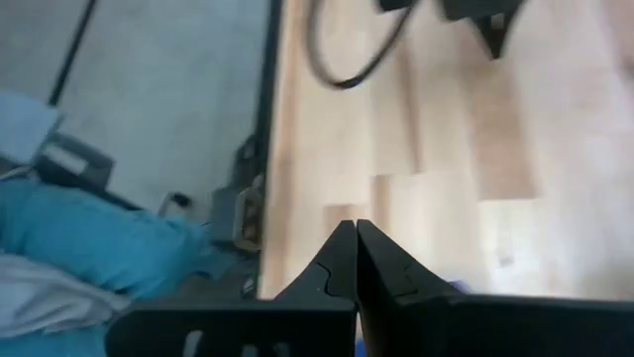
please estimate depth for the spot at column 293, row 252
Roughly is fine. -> 28cm
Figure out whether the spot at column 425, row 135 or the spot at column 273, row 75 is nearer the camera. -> The spot at column 425, row 135
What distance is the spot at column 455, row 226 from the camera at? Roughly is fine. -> 26cm
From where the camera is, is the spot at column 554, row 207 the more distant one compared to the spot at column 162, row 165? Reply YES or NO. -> NO
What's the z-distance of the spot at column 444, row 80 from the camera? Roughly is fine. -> 32cm
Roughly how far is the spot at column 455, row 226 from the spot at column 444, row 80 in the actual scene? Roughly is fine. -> 15cm
